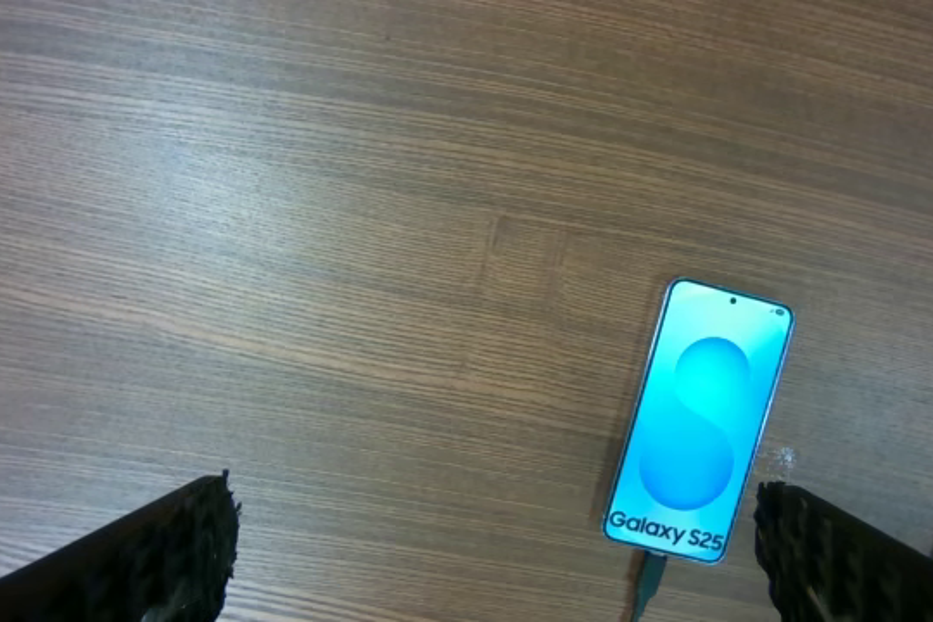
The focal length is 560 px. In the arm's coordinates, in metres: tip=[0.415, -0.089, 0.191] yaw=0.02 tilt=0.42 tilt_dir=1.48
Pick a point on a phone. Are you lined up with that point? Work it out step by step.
Phone: pixel (723, 329)
Spot straight below the gripper: (486, 359)
Error right in the picture ≈ 0.125 m
Error up in the picture ≈ 0.017 m
Picture right, in the arm's axes = (cos(yaw), sin(yaw)) = (cos(0.02), sin(0.02)) = (1.000, 0.020)
Picture up, in the arm's axes = (-sin(yaw), cos(yaw)) = (-0.020, 1.000)
Move = error right * picture right + error up * picture up = 0.125 * (1.000, 0.020) + 0.017 * (-0.020, 1.000) = (0.125, 0.019) m
Target = tip + move = (0.415, -0.089) + (0.125, 0.019) = (0.540, -0.070) m
Distance to move = sqrt(0.125^2 + 0.019^2) = 0.126 m
Lined up (within 0.02 m)? 0.126 >= 0.02, so no
